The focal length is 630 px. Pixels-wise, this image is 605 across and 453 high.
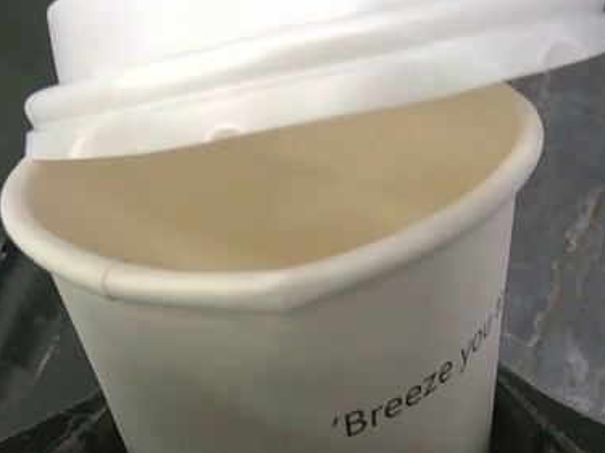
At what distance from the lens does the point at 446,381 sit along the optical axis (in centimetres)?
7.8

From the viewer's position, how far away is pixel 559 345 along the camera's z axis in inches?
6.69

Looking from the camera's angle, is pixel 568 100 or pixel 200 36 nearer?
pixel 200 36

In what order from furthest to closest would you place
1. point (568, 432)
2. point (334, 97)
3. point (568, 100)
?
point (568, 100), point (568, 432), point (334, 97)

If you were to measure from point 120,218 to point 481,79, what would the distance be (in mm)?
62

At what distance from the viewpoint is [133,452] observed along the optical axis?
92 millimetres

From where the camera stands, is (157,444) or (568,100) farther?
(568,100)

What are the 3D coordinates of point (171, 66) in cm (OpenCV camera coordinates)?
(-1.4, -1.7, 6.9)

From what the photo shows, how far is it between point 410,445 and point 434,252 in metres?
0.029

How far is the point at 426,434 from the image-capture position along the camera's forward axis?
79 mm

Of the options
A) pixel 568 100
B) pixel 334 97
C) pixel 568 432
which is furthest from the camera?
pixel 568 100

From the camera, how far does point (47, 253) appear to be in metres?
0.068

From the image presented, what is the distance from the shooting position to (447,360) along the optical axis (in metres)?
0.076

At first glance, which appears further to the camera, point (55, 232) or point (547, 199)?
point (547, 199)

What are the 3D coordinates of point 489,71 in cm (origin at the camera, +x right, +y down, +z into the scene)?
(2.0, -1.7, 6.9)

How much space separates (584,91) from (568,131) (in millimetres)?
11

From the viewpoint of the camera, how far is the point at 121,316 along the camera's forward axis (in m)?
0.066

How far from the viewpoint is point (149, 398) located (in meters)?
0.075

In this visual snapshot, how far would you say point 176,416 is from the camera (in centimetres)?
7.4

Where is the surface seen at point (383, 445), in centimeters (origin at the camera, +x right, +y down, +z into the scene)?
(1.0, 2.7, 7.5)

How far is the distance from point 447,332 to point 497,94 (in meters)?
0.042
